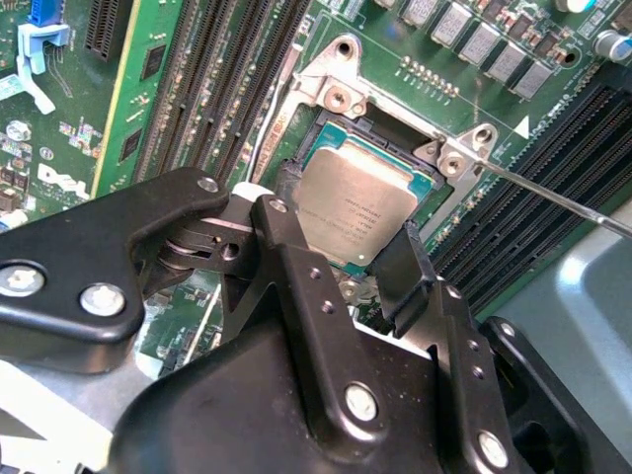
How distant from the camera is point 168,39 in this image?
4.55 inches

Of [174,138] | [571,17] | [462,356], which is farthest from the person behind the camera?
[174,138]

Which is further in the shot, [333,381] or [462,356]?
[462,356]

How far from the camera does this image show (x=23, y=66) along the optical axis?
11.6cm

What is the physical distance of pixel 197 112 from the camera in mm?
133

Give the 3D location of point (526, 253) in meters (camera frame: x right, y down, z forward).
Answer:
(0.086, 0.008, 0.159)

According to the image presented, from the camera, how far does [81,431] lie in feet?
0.179

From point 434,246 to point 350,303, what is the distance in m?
0.046

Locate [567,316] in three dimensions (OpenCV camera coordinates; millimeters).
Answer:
(98, 32, 150)

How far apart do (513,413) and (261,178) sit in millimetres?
110

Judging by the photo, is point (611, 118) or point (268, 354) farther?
point (611, 118)

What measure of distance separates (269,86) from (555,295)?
0.454 ft

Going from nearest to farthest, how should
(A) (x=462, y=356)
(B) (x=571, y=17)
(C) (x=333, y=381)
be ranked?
1. (C) (x=333, y=381)
2. (A) (x=462, y=356)
3. (B) (x=571, y=17)

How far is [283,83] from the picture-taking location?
0.419ft

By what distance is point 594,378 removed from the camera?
13.0cm

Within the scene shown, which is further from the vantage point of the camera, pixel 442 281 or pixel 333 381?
pixel 442 281

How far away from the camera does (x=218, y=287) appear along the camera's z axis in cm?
18.5

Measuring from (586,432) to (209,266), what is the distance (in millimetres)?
101

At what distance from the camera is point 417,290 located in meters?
0.121

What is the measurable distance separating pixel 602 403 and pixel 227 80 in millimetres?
160

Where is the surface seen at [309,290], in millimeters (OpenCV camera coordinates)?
(-1, 11, 80)

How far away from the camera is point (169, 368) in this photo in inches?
8.27

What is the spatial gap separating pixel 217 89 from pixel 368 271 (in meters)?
0.092
